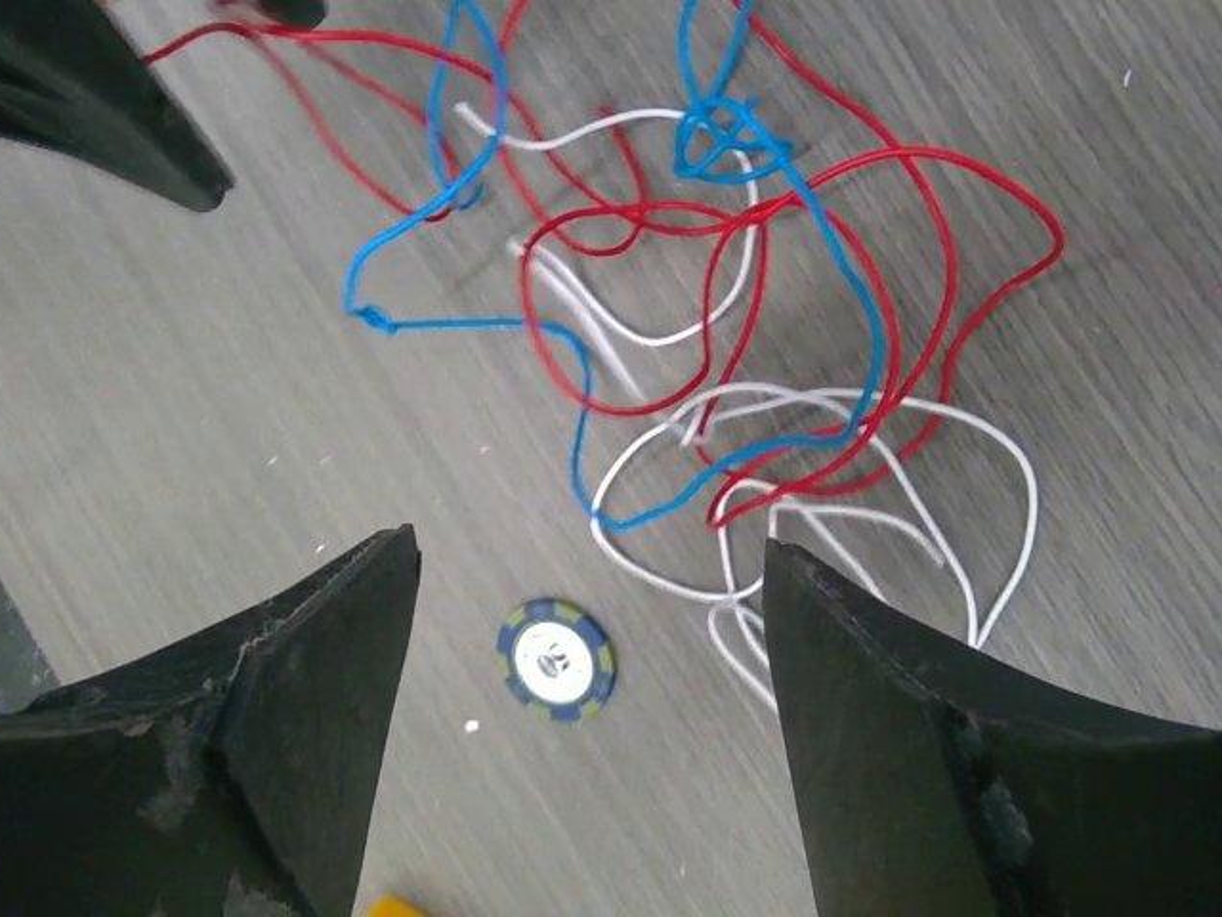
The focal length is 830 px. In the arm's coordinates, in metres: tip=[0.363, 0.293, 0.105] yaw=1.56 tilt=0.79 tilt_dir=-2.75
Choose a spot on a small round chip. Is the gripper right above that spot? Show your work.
Small round chip: pixel (556, 660)
Spot straight below the gripper: (703, 473)
Offset right in the picture ≈ -0.045 m
Offset up in the picture ≈ -0.063 m
Picture right, in the arm's axes = (cos(yaw), sin(yaw)) = (cos(1.56), sin(1.56)) = (0.011, 1.000)
Picture up, in the arm's axes = (-sin(yaw), cos(yaw)) = (-1.000, 0.011)
Move = offset right × picture right + offset up × picture up = -0.045 × (0.011, 1.000) + (-0.063) × (-1.000, 0.011) = (0.063, -0.046) m
Goal = tip + move = (0.363, 0.293) + (0.063, -0.046) = (0.426, 0.247) m
Distance to move = √(0.063² + (-0.046)²) = 0.078 m
Lined up (within 0.02 m)? 0.078 ≥ 0.02, so no
